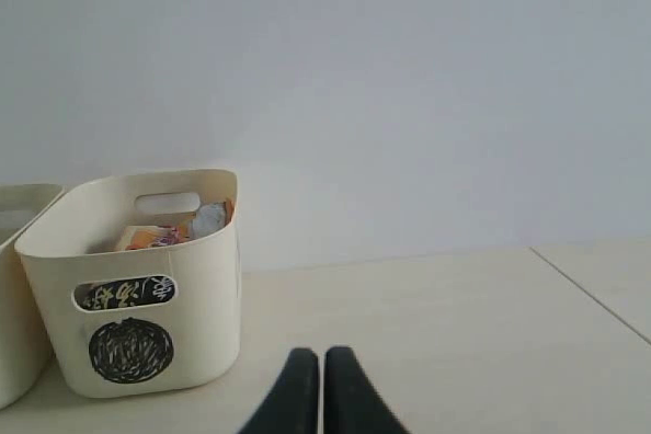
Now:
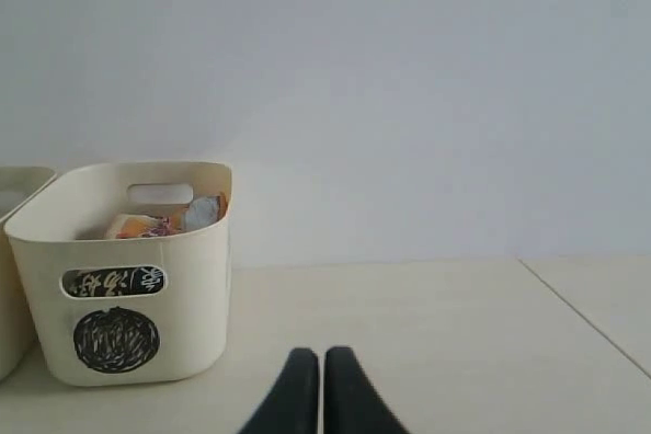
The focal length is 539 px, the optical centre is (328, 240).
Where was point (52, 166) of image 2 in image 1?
[57, 182]
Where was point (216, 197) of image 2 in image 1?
[222, 203]
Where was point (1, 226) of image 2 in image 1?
[12, 244]
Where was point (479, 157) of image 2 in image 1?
[483, 147]
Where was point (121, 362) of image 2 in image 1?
[137, 372]
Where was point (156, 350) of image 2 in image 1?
[170, 358]
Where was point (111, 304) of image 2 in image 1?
[123, 315]
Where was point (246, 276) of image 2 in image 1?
[256, 280]
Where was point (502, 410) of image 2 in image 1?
[520, 400]
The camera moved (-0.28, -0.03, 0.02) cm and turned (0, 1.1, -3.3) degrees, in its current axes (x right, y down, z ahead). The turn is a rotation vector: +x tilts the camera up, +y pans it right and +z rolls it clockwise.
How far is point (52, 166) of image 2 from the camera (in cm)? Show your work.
Same point in image 1: (57, 182)
Lens distortion: small
Without the rotation = (57, 182) rotated by (0, -1.1, 3.3) degrees = (48, 165)
Shift in x = 48 − 52 = -4 px, too small to triangulate
Estimated depth ≈ 62.6 cm
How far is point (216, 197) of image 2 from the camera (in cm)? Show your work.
Same point in image 1: (222, 203)
Lens distortion: small
Without the rotation = (222, 203) rotated by (0, -1.1, 3.3) degrees = (214, 196)
Shift in x = 214 − 216 = -2 px, too small to triangulate
Estimated depth ≈ 59.4 cm
